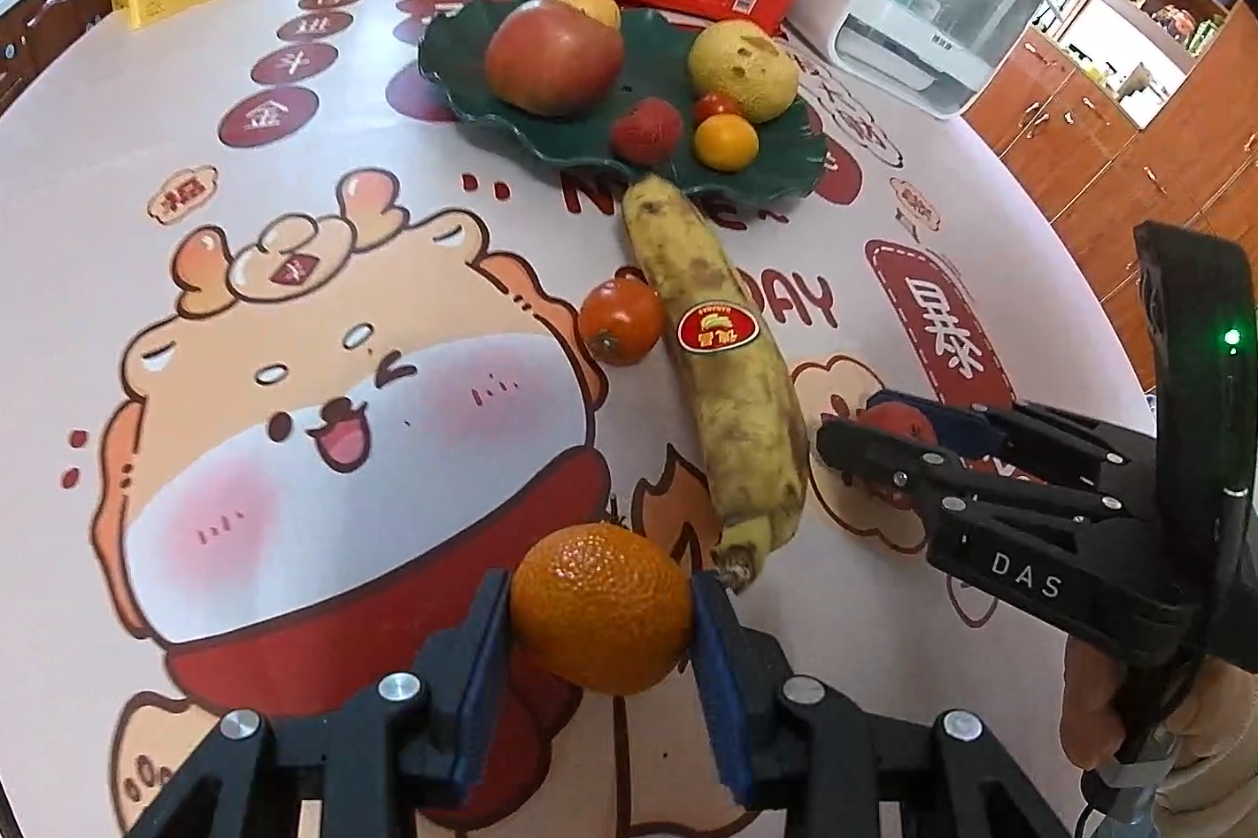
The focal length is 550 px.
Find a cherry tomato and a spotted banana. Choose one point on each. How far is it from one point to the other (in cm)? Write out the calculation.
Cherry tomato: at (621, 321), depth ≈ 17.1 cm
Spotted banana: at (721, 372), depth ≈ 15.5 cm
Offset across the image ≈ 3.4 cm
Depth offset = 17.1 − 15.5 = 1.6 cm
Distance = √(offset across the image² + depth offset²) = √(3.4² + 1.6²) = 3.8 cm
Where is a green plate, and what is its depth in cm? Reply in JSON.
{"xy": [464, 41], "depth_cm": 23.7}
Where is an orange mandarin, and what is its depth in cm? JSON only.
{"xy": [601, 607], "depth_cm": 10.0}
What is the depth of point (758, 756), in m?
0.067
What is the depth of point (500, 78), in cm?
21.3
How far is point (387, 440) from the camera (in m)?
0.155
